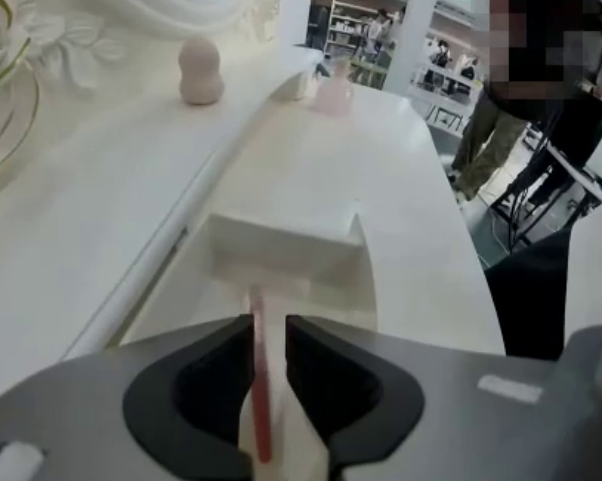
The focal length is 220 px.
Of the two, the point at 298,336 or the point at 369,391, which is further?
the point at 298,336

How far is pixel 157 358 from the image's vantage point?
0.06 meters

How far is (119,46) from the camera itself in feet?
0.36

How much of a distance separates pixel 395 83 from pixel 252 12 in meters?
2.84

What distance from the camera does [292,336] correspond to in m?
0.10

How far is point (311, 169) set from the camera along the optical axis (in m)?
0.29

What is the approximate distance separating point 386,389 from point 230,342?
0.06 meters

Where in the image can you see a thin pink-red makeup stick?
[259,388]

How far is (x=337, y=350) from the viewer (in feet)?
0.25

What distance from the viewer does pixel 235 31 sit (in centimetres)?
27.8

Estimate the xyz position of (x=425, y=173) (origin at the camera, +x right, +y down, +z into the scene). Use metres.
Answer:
(0.217, -0.109, 0.357)

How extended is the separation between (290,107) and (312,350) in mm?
439

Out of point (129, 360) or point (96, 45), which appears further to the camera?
point (96, 45)

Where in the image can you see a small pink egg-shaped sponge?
(200, 71)

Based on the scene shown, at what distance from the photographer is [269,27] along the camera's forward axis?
14.47 inches

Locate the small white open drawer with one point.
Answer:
(286, 249)

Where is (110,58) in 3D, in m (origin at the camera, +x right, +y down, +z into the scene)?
(-0.160, -0.154, 0.110)

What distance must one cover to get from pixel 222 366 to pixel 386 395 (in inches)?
2.30

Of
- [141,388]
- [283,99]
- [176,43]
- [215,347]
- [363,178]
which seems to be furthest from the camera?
[283,99]

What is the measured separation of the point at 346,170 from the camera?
12.17 inches
